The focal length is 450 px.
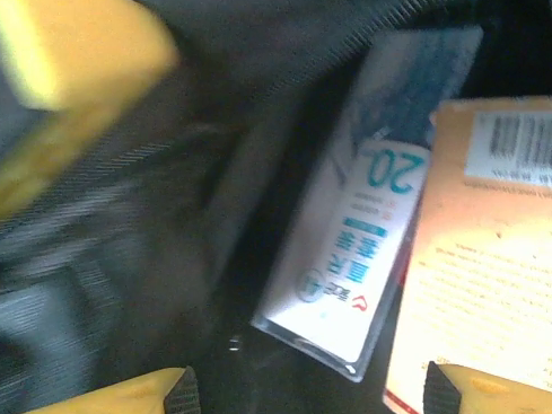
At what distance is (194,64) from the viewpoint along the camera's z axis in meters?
0.124

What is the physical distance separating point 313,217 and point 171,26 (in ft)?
0.609

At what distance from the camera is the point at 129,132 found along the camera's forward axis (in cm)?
11.1

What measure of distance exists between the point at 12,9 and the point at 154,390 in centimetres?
7.6

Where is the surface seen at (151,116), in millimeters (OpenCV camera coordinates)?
(-31, -23, 115)

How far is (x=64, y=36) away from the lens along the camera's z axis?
93 mm

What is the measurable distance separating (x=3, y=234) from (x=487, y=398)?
10.3 centimetres

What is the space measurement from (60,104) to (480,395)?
9.3 centimetres

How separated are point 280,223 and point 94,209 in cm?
18.8

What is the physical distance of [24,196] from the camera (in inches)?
3.87

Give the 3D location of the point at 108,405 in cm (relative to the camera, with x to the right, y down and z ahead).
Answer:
(-2.8, 3.3, 7.3)

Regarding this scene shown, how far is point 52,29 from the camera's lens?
0.091 meters

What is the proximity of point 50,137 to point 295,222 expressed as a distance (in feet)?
0.713

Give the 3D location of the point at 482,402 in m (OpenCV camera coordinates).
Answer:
(0.033, 0.031, 0.068)

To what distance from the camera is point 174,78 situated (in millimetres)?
115

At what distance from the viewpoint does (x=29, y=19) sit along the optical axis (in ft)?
0.292

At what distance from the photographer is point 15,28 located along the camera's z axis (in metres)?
0.088

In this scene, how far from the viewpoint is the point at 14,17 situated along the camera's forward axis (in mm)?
89
